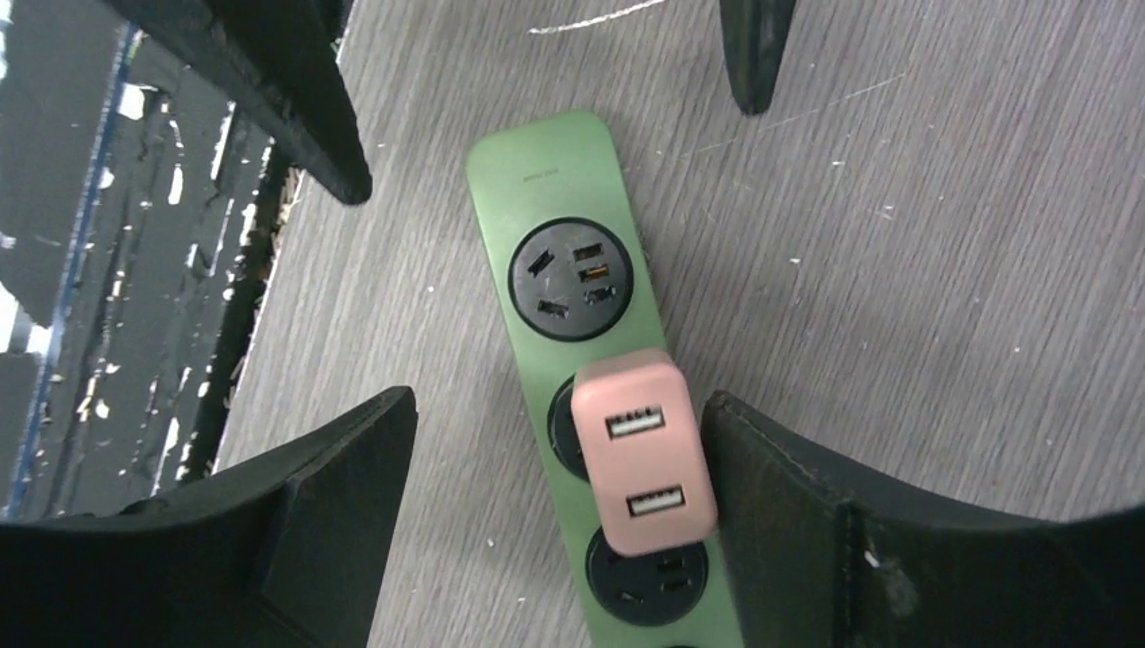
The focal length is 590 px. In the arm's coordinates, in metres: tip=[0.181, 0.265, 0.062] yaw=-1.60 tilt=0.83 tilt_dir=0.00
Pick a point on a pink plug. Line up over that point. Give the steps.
Pink plug: pixel (637, 431)
Where the gripper would land: (557, 389)
Error right in the image: about 0.019 m
Error up in the image: about -0.002 m
Image right, in the arm's axes = (cos(yaw), sin(yaw)) = (cos(-1.60), sin(-1.60)) = (-0.029, -1.000)
Image up, in the arm's axes = (-sin(yaw), cos(yaw)) = (1.000, -0.029)
Move = error right * image right + error up * image up = 0.019 * (-0.029, -1.000) + (-0.002) * (1.000, -0.029) = (-0.003, -0.019) m
Target = tip + move = (0.181, 0.265) + (-0.003, -0.019) = (0.178, 0.246) m
Distance to move = sqrt((-0.003)^2 + (-0.019)^2) = 0.019 m
Lined up to begin with (within 0.02 m)? 0.019 < 0.02, so yes
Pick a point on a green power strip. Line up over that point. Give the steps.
Green power strip: pixel (542, 168)
Where the gripper would land: (557, 389)
Error right in the image: about -0.005 m
Error up in the image: about 0.065 m
Image right, in the arm's axes = (cos(yaw), sin(yaw)) = (cos(-1.60), sin(-1.60)) = (-0.029, -1.000)
Image up, in the arm's axes = (-sin(yaw), cos(yaw)) = (1.000, -0.029)
Move = error right * image right + error up * image up = -0.005 * (-0.029, -1.000) + 0.065 * (1.000, -0.029) = (0.065, 0.003) m
Target = tip + move = (0.181, 0.265) + (0.065, 0.003) = (0.246, 0.268) m
Distance to move = sqrt(0.065^2 + 0.003^2) = 0.065 m
Lined up to begin with (within 0.02 m)? 0.065 >= 0.02, so no
